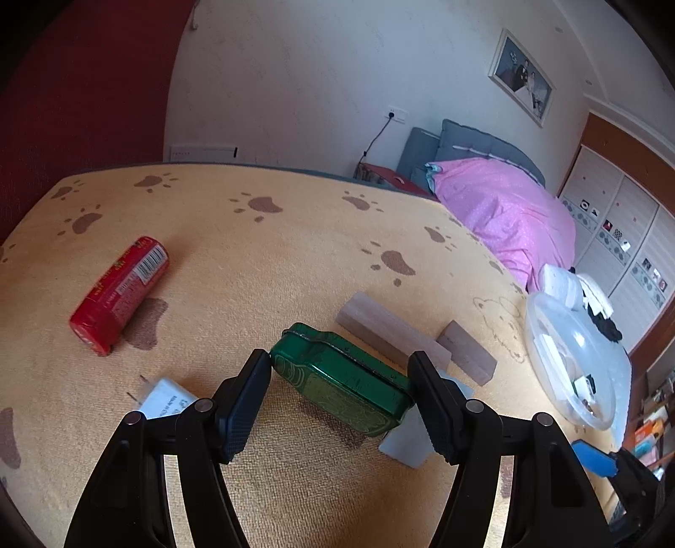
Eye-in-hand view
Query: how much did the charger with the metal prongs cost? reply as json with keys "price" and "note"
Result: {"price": null, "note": "can't tell the price from the photo"}
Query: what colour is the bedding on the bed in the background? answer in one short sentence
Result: the bedding is pink.
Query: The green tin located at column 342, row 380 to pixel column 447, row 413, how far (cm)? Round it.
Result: 4 centimeters.
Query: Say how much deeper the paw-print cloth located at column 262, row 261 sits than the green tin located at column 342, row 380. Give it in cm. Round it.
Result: 12 centimeters.
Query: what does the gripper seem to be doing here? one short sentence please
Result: it seems to be picking up or putting down a green tin on the paw-print cloth.
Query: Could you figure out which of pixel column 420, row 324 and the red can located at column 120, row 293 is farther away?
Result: Pixel column 420, row 324.
